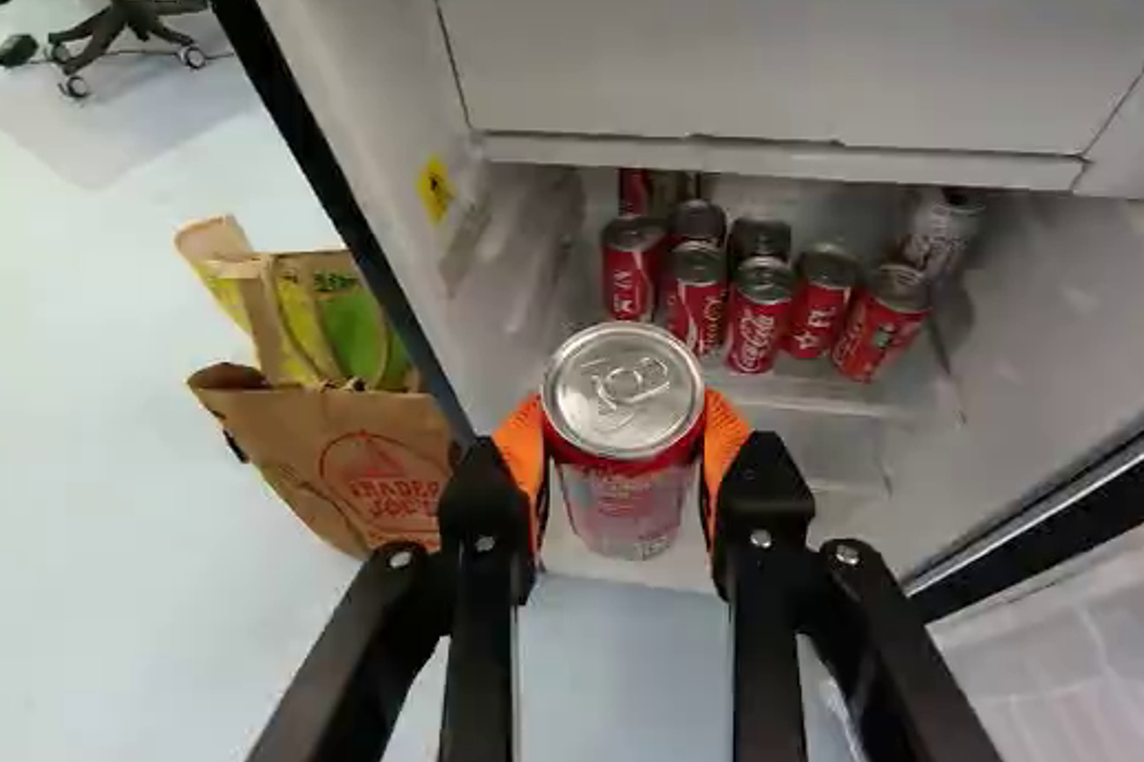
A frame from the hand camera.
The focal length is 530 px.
Question: So if the brown paper bag at <356, 460> were to go to where the red can at <763, 288> is, what's that move in the camera's left/right, up/down and forward/back? (Unit: meters)
Answer: 0.439 m right, 0.196 m up and 0.221 m back

Question: To put the brown paper bag at <356, 460> where the red-and-silver can at <626, 392> is, should it go right or left in the photo?
Answer: Right

Question: Does the red can at <763, 288> have a width above 0.11 m? (yes/no)
Answer: No

Question: Destination is the red-and-silver can at <626, 392>. Moving the brown paper bag at <356, 460> there: closer to the camera or farther from the camera?
Answer: Closer

